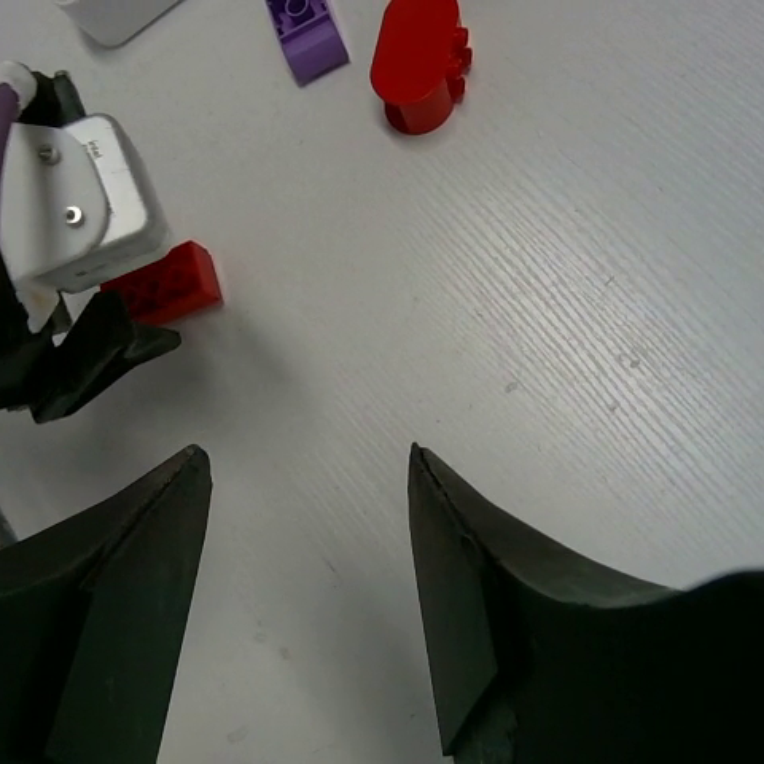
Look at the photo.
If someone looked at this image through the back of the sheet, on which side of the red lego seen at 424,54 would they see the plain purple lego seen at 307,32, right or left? right
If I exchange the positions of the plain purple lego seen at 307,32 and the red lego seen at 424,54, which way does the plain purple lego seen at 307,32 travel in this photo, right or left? right
